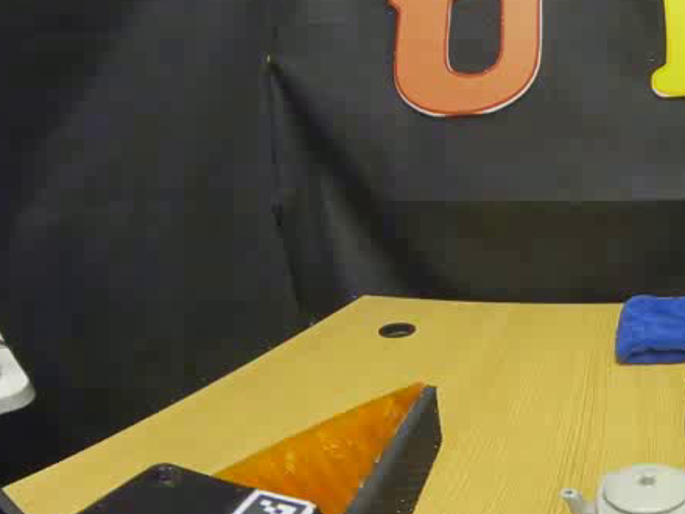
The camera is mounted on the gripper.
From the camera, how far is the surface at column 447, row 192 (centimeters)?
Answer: 77.4 cm
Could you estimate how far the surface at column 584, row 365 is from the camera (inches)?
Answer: 19.7 in
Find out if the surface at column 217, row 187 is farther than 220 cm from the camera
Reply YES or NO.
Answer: NO
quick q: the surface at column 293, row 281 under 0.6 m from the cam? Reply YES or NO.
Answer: NO
